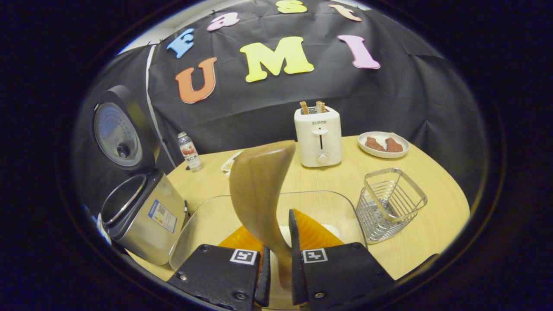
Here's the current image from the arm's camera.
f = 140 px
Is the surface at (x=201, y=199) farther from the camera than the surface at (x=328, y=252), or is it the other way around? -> the surface at (x=201, y=199)
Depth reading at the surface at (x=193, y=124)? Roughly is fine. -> 0.71 metres
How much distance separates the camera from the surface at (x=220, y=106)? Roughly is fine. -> 0.66 metres
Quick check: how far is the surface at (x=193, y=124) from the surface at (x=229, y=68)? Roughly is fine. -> 0.43 metres
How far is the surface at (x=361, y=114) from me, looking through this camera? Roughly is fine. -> 0.59 metres
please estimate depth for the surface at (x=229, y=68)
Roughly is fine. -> 0.57 metres
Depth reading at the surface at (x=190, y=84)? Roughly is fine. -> 0.59 metres
